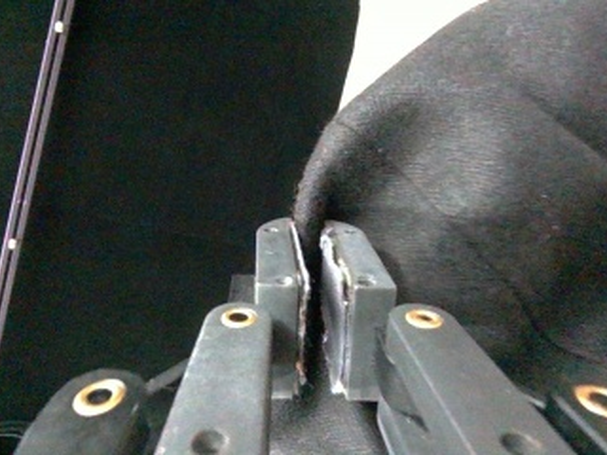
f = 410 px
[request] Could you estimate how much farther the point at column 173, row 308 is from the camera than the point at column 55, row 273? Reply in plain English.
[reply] Measured from the camera, the point at column 173, row 308 sits behind the point at column 55, row 273 by 193 millimetres.
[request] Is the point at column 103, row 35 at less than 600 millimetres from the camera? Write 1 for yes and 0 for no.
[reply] 0
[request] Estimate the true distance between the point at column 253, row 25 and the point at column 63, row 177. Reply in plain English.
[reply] The Euclidean distance from the point at column 253, row 25 to the point at column 63, row 177 measures 662 millimetres.
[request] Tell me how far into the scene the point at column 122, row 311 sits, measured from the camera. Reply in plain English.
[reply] The distance between the lens and the point at column 122, row 311 is 1194 millimetres.
